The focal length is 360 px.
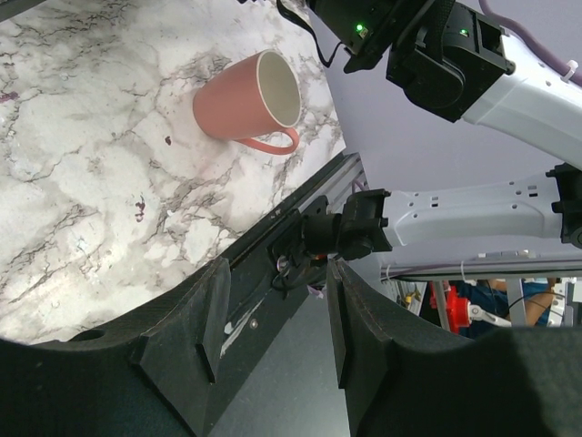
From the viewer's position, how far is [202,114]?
15.74 inches

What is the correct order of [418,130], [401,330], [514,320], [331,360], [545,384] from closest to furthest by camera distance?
[545,384]
[401,330]
[331,360]
[418,130]
[514,320]

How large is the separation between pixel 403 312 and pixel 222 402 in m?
0.37

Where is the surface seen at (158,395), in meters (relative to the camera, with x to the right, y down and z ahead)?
(-0.027, 0.034, 0.071)

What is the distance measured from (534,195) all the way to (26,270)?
0.48 meters

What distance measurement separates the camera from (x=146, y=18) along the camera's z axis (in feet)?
1.20

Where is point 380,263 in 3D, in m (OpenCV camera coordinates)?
(0.209, 0.098, 0.861)

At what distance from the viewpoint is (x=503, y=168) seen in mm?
683

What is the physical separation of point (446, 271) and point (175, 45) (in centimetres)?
68.0

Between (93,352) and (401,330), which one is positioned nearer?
(93,352)

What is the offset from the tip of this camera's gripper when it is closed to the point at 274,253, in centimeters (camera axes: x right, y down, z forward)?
(-2.1, 2.4, 35.2)

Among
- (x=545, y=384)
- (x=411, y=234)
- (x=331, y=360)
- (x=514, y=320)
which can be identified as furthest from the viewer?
(x=514, y=320)

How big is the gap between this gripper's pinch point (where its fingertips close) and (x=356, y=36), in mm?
202

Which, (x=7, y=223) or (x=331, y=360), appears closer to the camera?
(x=7, y=223)

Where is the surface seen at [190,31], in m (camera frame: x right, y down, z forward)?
(-0.122, -0.225, 0.416)

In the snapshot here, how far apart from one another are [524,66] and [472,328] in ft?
4.29

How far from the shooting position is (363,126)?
77.1 cm

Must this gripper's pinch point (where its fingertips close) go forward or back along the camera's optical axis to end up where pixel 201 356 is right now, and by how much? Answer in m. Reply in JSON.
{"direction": "back", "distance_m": 0.047}

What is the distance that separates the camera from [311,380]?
556mm

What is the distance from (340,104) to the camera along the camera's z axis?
30.31 inches

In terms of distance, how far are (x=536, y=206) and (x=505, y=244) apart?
394 mm

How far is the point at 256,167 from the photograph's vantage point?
1.643ft

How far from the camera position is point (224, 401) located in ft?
1.32

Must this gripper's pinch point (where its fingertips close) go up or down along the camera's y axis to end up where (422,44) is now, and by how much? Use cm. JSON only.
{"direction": "up", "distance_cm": 14.6}

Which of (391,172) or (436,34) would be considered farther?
(391,172)

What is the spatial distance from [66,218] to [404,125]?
0.64m

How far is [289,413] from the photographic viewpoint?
500mm
